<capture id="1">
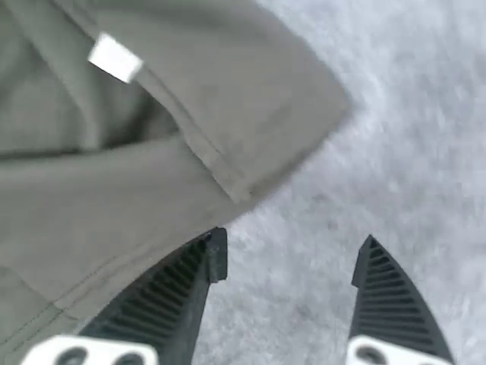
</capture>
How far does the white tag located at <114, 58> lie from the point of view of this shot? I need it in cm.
around 14.3 centimeters
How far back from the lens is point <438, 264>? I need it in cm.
around 20.8 centimeters
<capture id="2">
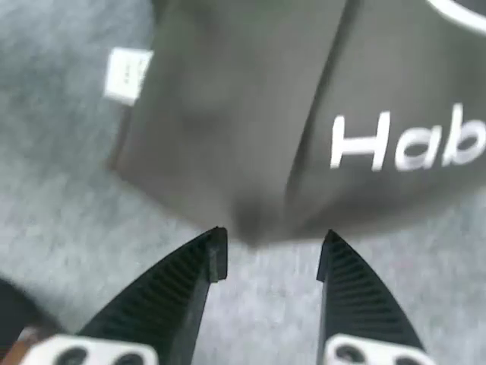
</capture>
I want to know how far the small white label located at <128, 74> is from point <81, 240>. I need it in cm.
around 9.9 centimeters
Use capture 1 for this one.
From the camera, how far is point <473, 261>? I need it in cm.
around 21.0 centimeters
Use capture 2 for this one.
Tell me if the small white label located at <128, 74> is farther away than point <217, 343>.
no
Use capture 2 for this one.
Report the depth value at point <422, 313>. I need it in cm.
around 20.4 centimeters
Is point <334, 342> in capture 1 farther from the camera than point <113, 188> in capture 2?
yes
